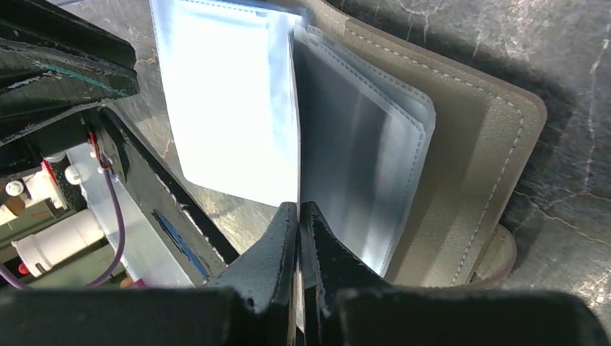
The z-distance from the camera to pixel (320, 11) is thirteen centimetres.
Pixel (335, 257) sits nine centimetres from the camera.
The Euclidean distance from pixel (94, 70) to pixel (335, 257) measures fourteen centimetres.
The segment joining pixel (268, 109) and pixel (320, 11) has a length of five centimetres.
For pixel (42, 191) versus pixel (268, 109), closer to the camera is pixel (268, 109).
Between pixel (94, 70) and pixel (318, 131), the object deeper in the scene is pixel (94, 70).
